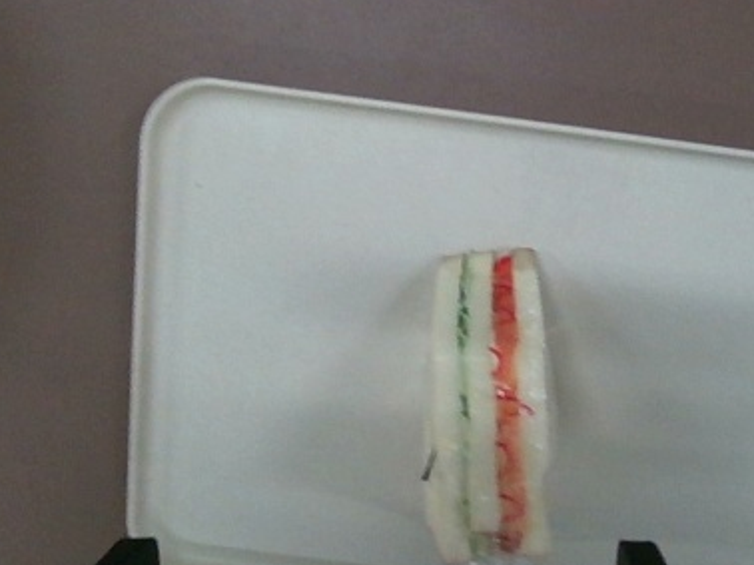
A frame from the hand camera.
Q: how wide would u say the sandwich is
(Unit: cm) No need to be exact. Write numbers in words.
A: Five centimetres.
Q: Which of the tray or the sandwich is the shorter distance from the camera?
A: The sandwich.
